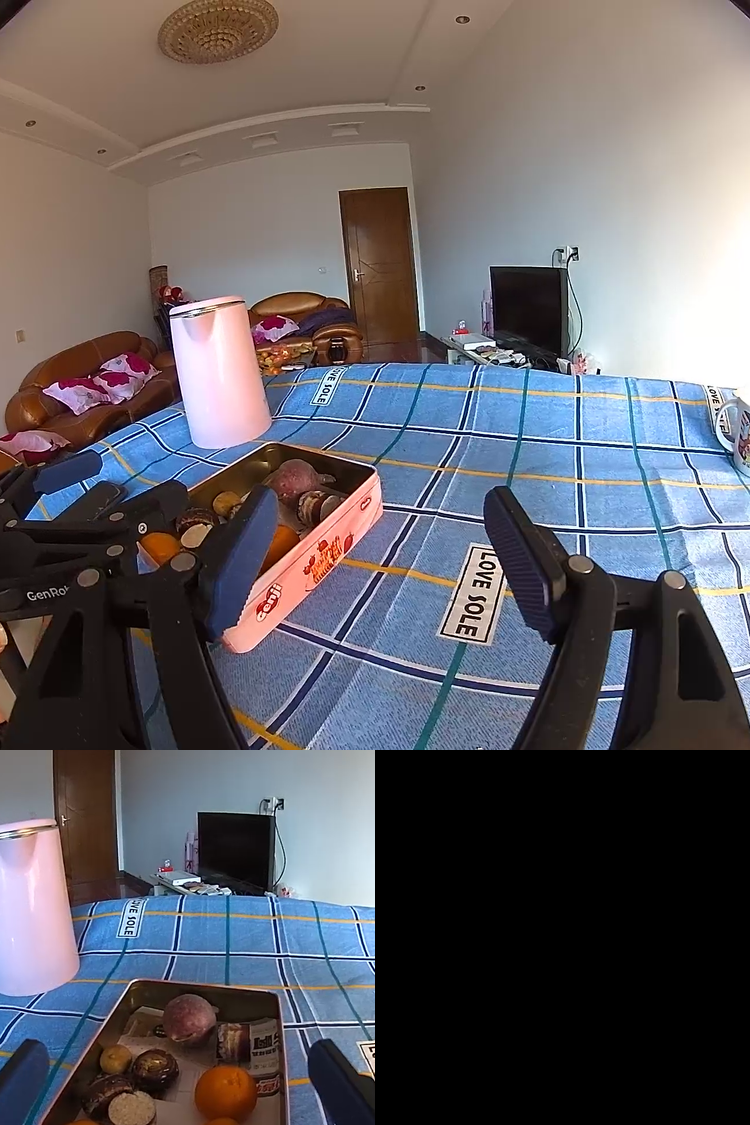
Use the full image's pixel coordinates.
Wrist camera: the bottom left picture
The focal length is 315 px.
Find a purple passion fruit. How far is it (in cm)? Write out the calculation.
Pixel: (188, 1016)
Edges: (164, 1007), (212, 1031)
Size in pixels = √((212 - 164)² + (1031 - 1007)²) = 54 px
Actual size ≈ 4.8 cm
Distance from the camera = focal length × actual size / size in pixels = 315 × 4.8 / 54 = 28.0 cm
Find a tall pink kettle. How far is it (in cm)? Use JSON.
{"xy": [21, 909], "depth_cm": 33.8}
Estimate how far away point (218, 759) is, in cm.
205.9
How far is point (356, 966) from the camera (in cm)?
42.4
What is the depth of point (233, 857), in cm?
191.7
